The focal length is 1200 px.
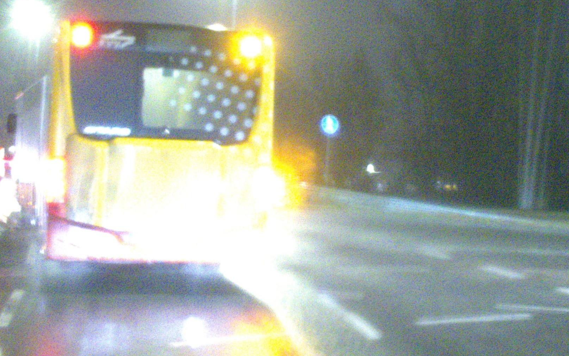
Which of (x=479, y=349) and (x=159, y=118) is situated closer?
(x=479, y=349)

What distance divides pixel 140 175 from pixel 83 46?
147 centimetres

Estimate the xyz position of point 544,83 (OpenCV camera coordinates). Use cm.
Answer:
(918, -332, 4239)

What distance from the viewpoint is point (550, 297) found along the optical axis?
15017 millimetres

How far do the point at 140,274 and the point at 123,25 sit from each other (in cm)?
265

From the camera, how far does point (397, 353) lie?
995cm

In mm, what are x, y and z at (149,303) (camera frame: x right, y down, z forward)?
(-1440, 1329, 12829)

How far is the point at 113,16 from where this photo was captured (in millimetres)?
12654

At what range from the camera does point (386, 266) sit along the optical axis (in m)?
18.1

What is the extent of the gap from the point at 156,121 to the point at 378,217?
17.8 meters

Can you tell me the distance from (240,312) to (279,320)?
1.58ft

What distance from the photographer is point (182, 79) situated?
12886mm

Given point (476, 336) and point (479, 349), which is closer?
point (479, 349)

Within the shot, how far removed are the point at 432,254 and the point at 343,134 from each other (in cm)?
2162

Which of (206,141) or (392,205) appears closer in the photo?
(206,141)

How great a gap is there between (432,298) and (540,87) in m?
29.5

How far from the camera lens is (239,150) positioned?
43.0 feet

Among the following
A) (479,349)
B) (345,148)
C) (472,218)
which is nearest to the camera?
(479,349)

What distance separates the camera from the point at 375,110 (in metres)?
41.6

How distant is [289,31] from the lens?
13043 mm

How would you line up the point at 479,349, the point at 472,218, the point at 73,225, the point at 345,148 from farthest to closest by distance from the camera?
1. the point at 345,148
2. the point at 472,218
3. the point at 73,225
4. the point at 479,349

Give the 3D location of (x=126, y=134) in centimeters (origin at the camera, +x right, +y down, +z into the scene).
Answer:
(-169, -46, 1283)

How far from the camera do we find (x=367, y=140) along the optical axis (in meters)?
41.6
